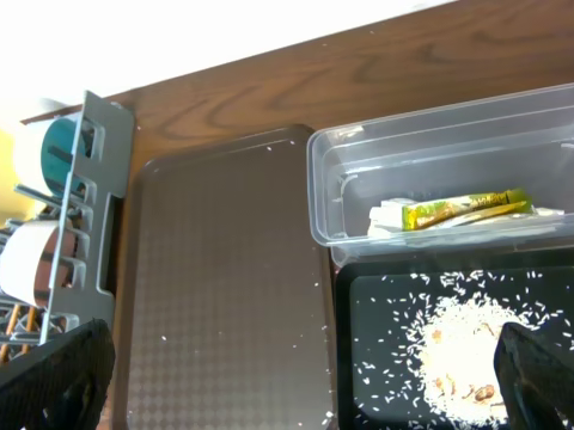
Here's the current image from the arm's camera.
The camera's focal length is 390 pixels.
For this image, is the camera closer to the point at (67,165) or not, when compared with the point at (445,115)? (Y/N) N
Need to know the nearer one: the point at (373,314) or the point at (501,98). point at (501,98)
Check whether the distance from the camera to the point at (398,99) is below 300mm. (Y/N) N
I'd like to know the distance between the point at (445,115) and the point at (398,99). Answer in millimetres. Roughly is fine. 127
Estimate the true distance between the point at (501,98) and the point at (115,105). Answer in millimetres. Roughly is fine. 560
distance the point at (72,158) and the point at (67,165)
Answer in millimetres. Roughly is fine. 13
